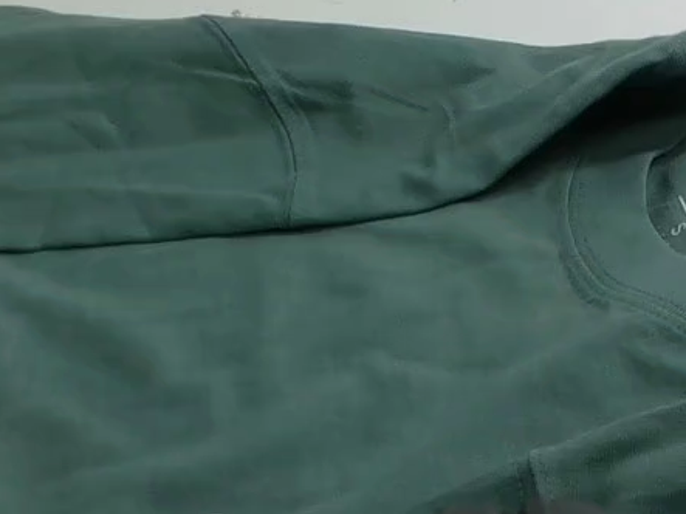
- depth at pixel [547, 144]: 45 cm
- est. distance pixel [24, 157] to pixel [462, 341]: 19 cm
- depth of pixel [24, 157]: 50 cm
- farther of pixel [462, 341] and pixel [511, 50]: Pixel [511, 50]
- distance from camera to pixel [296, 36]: 50 cm
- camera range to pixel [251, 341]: 40 cm
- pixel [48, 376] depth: 40 cm
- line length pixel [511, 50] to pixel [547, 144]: 4 cm
